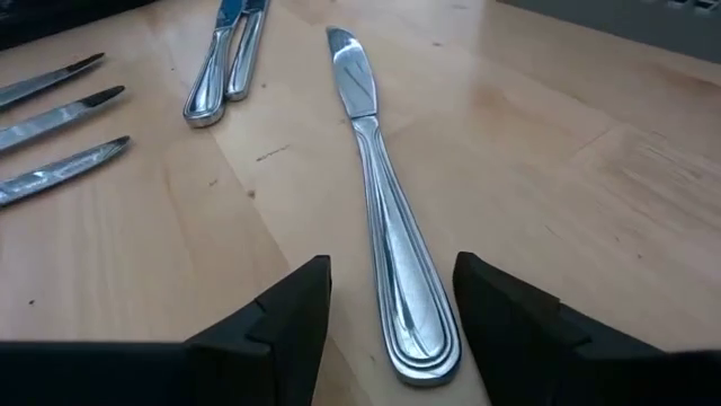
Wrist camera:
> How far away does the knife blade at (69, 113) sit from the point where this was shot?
Around 19.2 cm.
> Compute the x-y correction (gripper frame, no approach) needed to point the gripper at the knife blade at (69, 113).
Move the gripper 16.7 cm left and 3.4 cm up.
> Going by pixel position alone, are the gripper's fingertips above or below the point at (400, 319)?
In the picture, the gripper's fingertips are above the point at (400, 319).
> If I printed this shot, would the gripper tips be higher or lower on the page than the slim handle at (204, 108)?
In the shot, the gripper tips appear lower than the slim handle at (204, 108).
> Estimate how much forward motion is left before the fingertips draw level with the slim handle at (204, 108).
The slim handle at (204, 108) is 9.0 cm ahead.
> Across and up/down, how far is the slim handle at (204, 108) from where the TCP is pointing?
8.9 cm left and 3.7 cm up.
